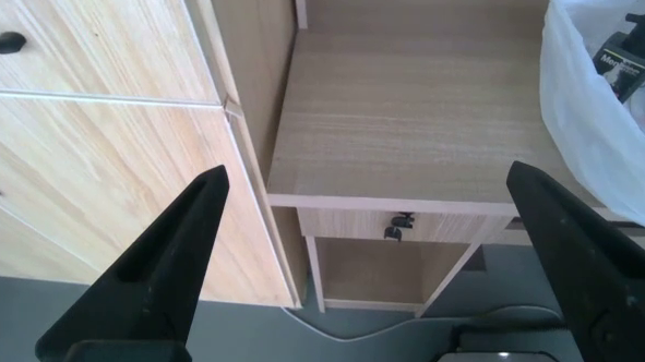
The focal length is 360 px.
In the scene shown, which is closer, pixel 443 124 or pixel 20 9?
pixel 20 9

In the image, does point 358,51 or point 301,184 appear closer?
point 301,184

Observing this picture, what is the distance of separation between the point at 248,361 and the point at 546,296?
89.1cm

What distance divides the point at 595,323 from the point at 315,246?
22.19 inches

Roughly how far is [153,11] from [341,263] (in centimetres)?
81.7

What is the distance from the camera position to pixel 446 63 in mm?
562

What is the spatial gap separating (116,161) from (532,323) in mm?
1114

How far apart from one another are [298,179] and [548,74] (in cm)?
35.2

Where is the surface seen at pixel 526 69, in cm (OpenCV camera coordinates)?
(31.3, -17.2, 55.4)

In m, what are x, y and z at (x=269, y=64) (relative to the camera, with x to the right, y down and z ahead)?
(-0.070, -0.151, 0.481)

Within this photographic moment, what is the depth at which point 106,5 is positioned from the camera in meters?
0.287

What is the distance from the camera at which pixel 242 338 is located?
3.313 ft

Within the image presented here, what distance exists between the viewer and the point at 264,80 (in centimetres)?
46.3

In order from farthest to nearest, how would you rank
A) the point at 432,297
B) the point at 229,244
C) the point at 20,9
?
the point at 432,297
the point at 229,244
the point at 20,9

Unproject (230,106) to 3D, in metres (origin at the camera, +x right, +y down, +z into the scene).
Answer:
(-0.093, -0.075, 0.372)

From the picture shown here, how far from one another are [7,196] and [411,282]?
872mm

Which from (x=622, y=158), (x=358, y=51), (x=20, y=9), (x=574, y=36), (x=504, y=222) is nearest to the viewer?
(x=20, y=9)

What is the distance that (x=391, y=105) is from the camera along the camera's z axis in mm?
511

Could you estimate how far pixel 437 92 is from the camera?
0.525 meters

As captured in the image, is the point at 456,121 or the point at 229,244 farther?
the point at 229,244

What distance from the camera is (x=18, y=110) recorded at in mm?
405

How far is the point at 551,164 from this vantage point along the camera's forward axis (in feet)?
1.478

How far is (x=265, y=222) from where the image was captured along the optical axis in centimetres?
56.1
